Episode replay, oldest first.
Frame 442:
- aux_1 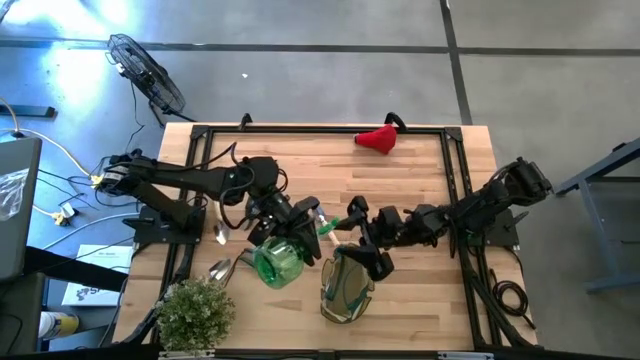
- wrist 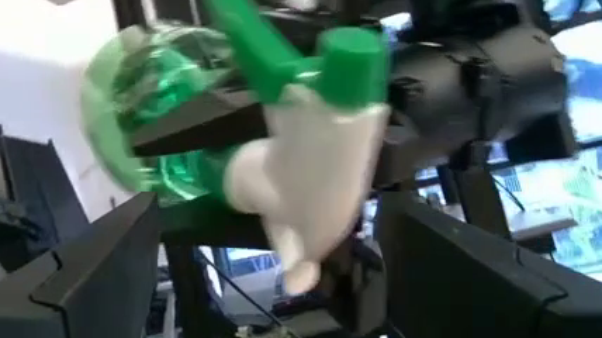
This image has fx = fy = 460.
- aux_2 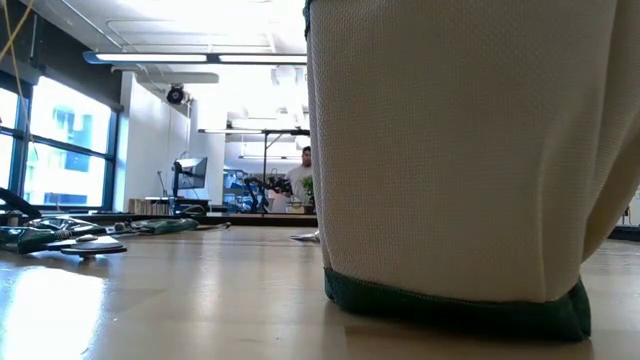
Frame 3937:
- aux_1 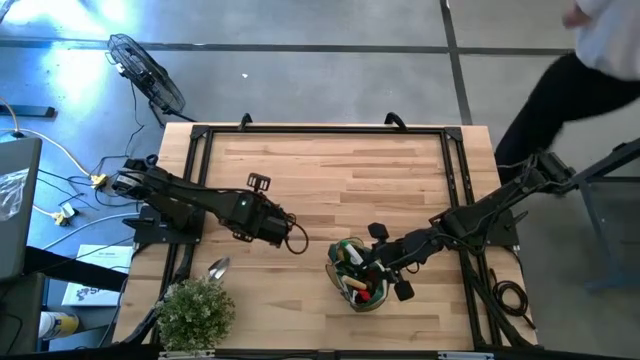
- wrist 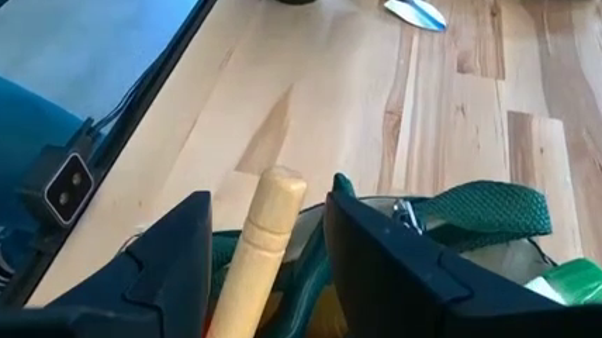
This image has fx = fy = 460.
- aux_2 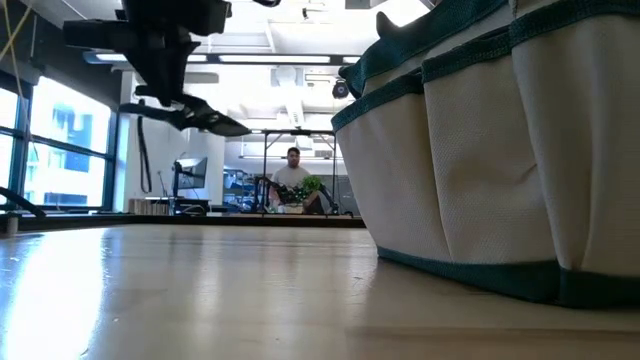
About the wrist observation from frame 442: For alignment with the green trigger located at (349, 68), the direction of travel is right.
